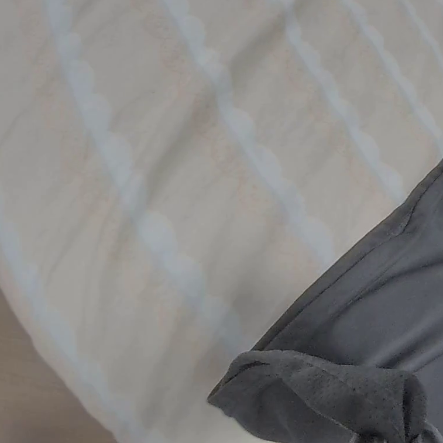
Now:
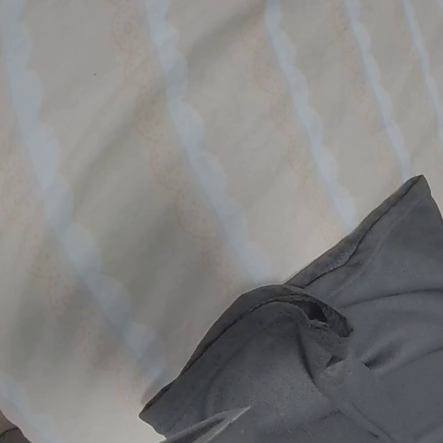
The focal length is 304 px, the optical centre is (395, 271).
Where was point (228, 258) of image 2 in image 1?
[292, 233]
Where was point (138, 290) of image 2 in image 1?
[211, 265]
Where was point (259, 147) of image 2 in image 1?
[304, 136]
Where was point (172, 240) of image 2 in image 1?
[239, 219]
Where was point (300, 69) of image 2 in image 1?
[327, 69]
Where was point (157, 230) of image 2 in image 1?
[224, 211]
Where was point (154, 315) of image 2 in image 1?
[227, 287]
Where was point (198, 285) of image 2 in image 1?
[265, 259]
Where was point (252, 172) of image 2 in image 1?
[302, 157]
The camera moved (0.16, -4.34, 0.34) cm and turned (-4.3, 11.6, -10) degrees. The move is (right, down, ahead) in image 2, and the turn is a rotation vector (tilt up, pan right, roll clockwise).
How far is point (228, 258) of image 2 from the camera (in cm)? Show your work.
Match in image 1: (292, 233)
Lens distortion: too large to triangulate
Estimated depth ~ 16.0 cm
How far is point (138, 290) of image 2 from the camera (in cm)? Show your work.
Match in image 1: (211, 265)
Lens distortion: too large to triangulate
Estimated depth ~ 12.4 cm
